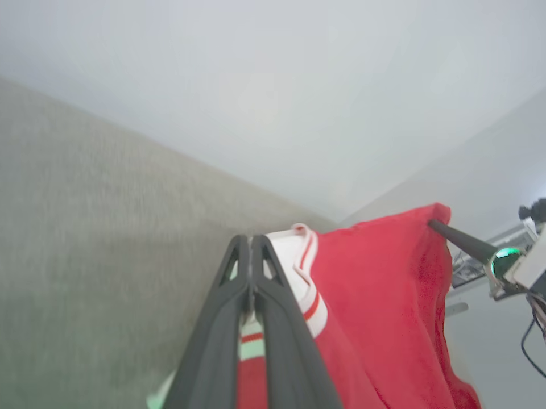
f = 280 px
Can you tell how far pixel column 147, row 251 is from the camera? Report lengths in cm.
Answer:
17.5cm
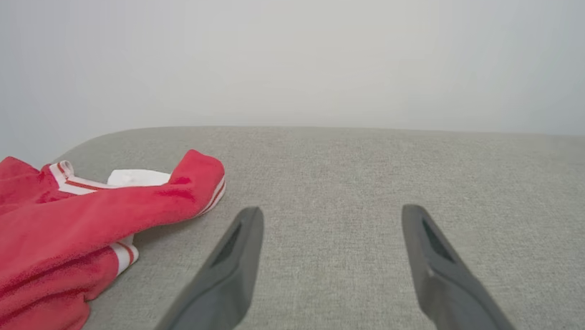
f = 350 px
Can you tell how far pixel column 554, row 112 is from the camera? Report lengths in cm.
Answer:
55.3cm
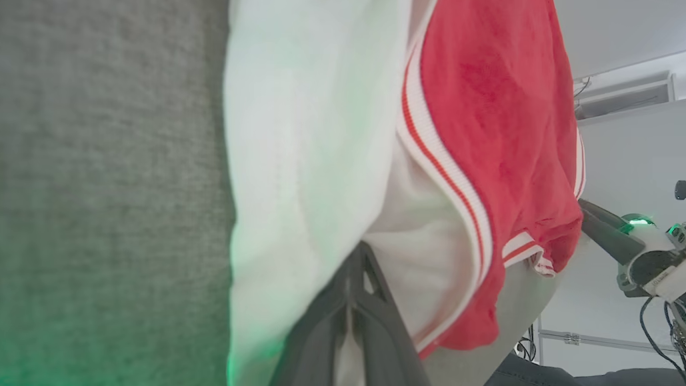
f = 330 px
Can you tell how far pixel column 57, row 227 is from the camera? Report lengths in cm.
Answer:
5.2cm
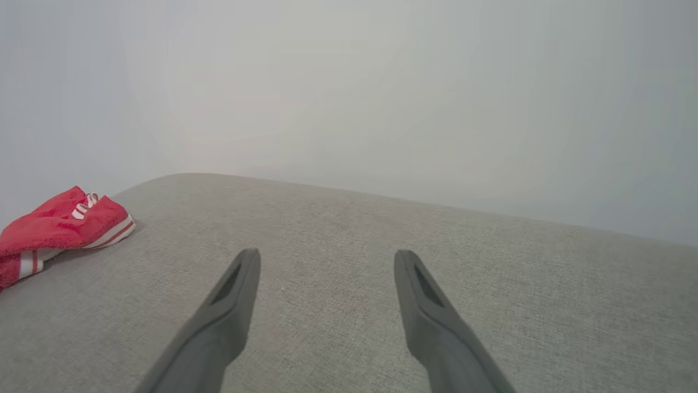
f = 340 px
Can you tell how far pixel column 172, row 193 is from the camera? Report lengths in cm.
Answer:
43.8cm
